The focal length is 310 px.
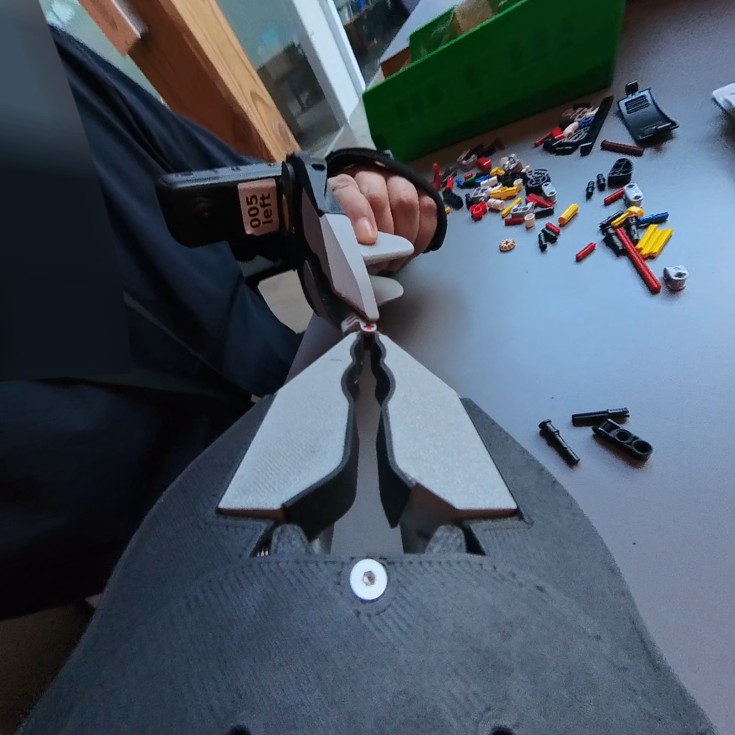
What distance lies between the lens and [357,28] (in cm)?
430.6

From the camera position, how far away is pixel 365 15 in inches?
170.99

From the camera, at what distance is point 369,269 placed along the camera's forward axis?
0.238m

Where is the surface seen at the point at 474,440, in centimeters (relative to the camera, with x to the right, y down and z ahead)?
(2.8, 1.9, 8.1)

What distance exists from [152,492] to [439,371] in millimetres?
243

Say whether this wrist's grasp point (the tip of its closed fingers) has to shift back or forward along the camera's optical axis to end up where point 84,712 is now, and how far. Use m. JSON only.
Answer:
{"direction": "back", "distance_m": 0.115}

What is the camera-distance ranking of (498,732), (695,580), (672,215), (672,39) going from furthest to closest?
(672,39), (672,215), (695,580), (498,732)

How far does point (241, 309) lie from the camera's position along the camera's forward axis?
32.2 cm

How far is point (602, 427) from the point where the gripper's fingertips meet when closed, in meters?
0.125

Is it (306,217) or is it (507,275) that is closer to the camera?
(306,217)

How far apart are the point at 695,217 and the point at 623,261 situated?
1.96 inches

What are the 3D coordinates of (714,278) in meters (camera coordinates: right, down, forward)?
(0.196, -0.050, 0.174)

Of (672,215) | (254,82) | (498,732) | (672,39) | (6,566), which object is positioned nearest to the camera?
(498,732)

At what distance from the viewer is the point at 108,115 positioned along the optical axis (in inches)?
10.08

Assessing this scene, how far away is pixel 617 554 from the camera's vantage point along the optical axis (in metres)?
0.130

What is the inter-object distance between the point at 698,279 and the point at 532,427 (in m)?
0.129

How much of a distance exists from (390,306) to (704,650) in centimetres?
26.2

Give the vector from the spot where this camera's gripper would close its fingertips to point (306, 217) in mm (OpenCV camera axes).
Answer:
(-37, -78, 36)

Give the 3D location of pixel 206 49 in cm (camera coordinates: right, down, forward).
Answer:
(-35.4, -69.6, 67.6)

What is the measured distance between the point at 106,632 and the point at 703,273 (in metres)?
0.285

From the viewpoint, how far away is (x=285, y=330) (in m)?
0.371

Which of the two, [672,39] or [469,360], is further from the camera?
[672,39]

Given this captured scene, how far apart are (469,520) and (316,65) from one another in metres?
4.974

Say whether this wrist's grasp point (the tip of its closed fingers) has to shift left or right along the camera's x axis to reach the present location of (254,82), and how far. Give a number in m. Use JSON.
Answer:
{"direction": "left", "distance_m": 0.294}

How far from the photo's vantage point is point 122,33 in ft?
2.058

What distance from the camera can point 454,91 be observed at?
37.4 cm

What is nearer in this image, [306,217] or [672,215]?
[306,217]
